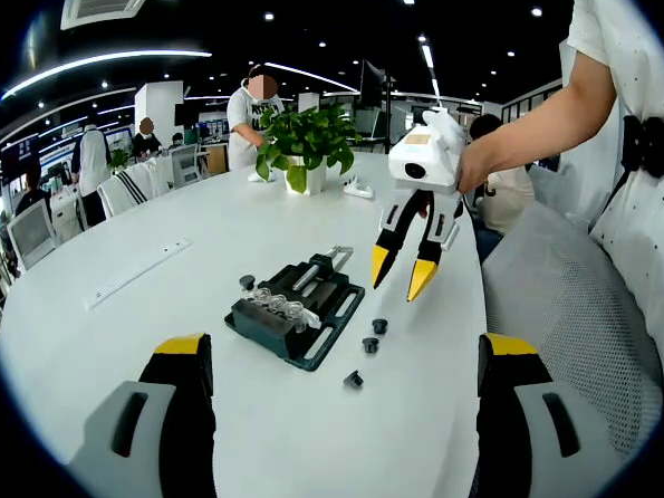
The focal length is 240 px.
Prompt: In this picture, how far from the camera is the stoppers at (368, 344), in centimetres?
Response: It's roughly 24.0 centimetres from the lens.

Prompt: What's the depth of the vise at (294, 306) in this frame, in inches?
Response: Roughly 9.4 inches.

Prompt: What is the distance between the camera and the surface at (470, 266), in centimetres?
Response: Its depth is about 38.5 centimetres.

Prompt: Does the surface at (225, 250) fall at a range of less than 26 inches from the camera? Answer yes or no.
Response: yes

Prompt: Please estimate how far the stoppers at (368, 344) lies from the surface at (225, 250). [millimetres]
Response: Looks like 332 millimetres.

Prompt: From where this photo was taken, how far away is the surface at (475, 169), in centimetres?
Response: Close to 24.2 centimetres.

